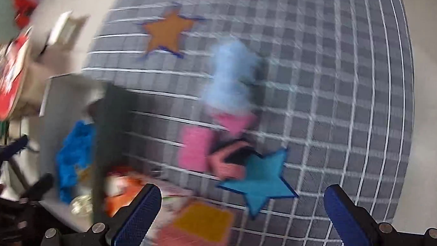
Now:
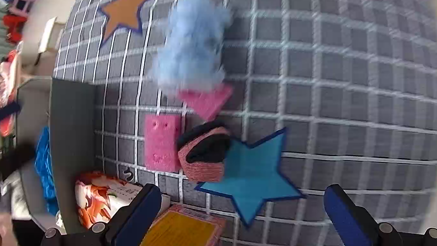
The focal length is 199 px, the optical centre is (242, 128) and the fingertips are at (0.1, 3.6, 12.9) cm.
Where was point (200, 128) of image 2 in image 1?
[231, 140]
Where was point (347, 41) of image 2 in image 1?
[338, 90]
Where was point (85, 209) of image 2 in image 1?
[114, 197]
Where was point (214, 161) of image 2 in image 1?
[240, 165]
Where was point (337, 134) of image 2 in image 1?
[324, 154]
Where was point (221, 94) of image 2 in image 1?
[247, 119]
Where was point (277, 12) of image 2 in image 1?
[289, 62]
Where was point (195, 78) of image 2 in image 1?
[235, 107]
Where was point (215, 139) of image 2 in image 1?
[243, 148]
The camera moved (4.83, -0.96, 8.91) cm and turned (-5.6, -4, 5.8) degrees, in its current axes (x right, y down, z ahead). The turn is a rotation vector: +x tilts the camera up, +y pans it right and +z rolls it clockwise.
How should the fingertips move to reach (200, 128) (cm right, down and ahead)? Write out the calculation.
In image 1: (231, 140)
Lens distortion: small
Without the rotation = (231, 140) rotated by (5.6, 4, -5.8) degrees = (245, 121)
Disparity in x = 245 − 200 = 45 px
Pixels from centre = 245 − 242 = 3 px
Depth = (focal length × move right − pixels from centre × move ahead) / disparity = (199 × 4.83 − 3 × 8.91) / 45 = (961.17 − 26.73) / 45 = 934.44 / 45 = 20.8 cm
Right of the camera = (x − centre x) × depth / focal length = (200 − 242) × 20.8 / 199 = -4.4 cm
Down from the camera = (y − centre y) × depth / focal length = (128 − 128) × 20.8 / 199 = 0.0 cm
Offset = (right, down, depth) − fingertips = (-4.4, 0.0, 20.8) − (0.1, 3.6, 12.9) = (-4.5, -3.6, 7.9) cm
Would closing now pinch that exact spot? no
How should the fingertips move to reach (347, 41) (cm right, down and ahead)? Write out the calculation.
In image 1: (338, 90)
Lens distortion: too large to triangulate
Depth ≈ 19.9 cm
Right of the camera ≈ 12.8 cm
Down from the camera ≈ -10.5 cm
Offset = (right, down, depth) − fingertips = (12.8, -10.5, 19.9) − (0.1, 3.6, 12.9) = (12.7, -14.1, 7.0) cm
Would closing now pinch that exact spot? no
